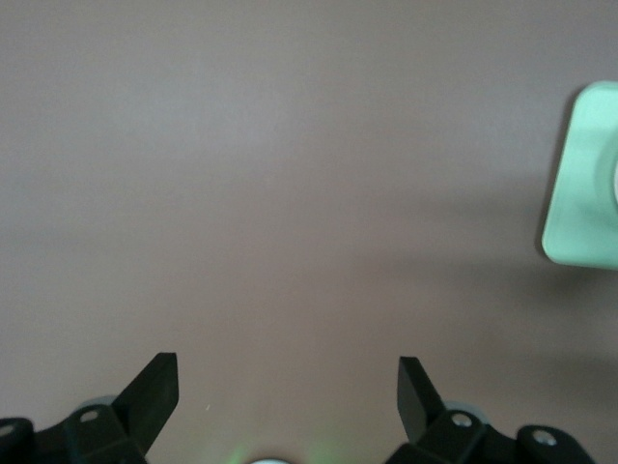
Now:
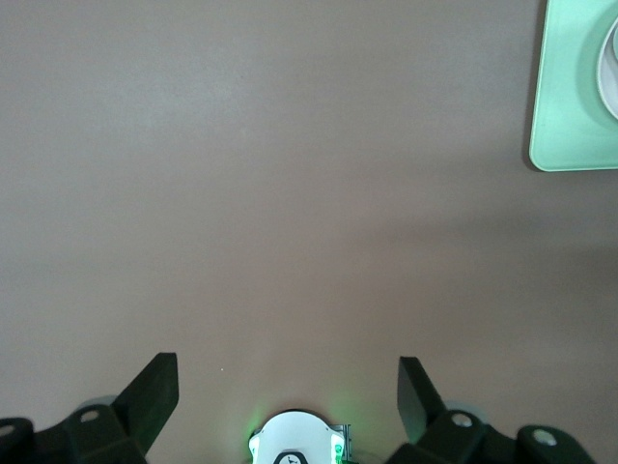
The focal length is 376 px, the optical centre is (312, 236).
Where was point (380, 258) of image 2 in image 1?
[382, 320]
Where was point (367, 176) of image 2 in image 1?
[381, 239]
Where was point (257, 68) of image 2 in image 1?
[291, 121]
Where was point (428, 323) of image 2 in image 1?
hidden
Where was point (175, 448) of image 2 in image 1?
out of view
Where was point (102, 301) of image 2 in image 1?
[99, 318]
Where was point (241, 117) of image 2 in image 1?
[269, 164]
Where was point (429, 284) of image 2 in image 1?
[426, 353]
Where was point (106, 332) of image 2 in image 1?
[97, 349]
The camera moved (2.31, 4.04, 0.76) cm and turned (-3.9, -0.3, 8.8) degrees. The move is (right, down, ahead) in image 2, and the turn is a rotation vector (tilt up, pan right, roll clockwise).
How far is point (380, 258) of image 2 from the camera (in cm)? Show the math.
Match in image 1: (382, 320)
Lens distortion: small
Corrected for the turn = (382, 320) rotated by (3.9, 0.3, -8.8) degrees = (393, 282)
Shift in y = 282 - 258 = 24 px
Pixels from centre = 282 - 236 = 46 px
Depth = (focal length * move down - pixels from centre * move ahead) / shift = (376 * 4.04 - 46 * 0.76) / 24 = (1519.04 - 34.96) / 24 = 1484.08 / 24 = 61.8 cm
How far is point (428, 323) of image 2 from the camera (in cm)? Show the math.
Match in image 1: hidden, so can't triangulate
Depth by eye ~ 65.6 cm
